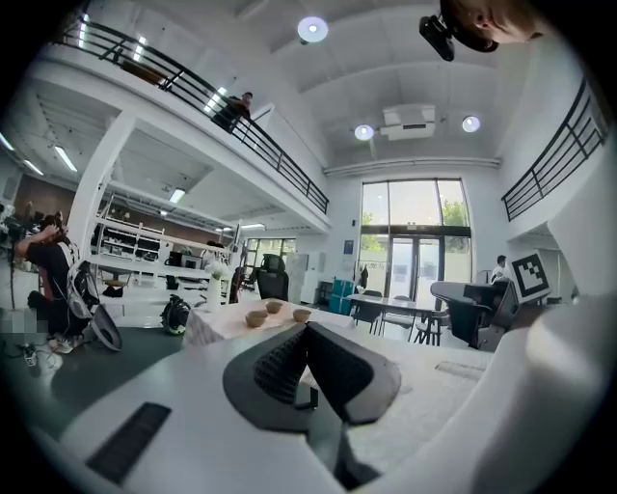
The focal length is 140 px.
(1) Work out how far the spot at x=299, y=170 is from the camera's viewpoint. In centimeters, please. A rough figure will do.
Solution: Estimated at 365 centimeters.
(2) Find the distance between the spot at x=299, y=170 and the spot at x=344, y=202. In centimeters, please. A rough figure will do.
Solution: My estimate is 209 centimeters.
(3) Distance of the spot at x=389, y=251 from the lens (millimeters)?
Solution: About 4152 millimeters from the camera.
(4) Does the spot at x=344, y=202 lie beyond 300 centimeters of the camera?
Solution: Yes
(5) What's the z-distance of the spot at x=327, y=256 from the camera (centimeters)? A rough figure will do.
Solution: Around 485 centimeters.
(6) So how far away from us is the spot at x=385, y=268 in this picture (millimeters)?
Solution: It's about 4108 millimeters away.
